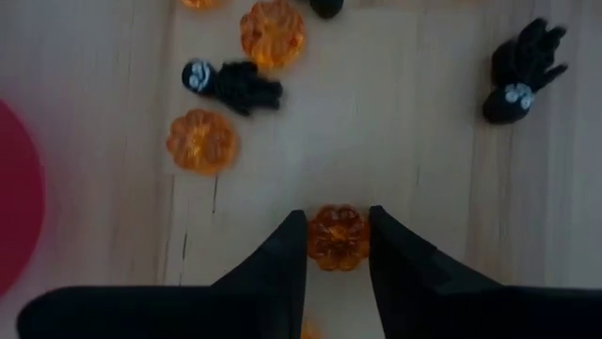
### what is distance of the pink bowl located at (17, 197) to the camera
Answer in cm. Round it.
12 centimeters

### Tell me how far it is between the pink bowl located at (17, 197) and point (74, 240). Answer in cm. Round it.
3 centimeters

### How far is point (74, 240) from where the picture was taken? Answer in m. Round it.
0.12 meters

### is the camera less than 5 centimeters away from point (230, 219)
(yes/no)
No

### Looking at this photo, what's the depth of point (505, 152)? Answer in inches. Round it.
4 inches

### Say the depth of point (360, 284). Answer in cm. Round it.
11 centimeters

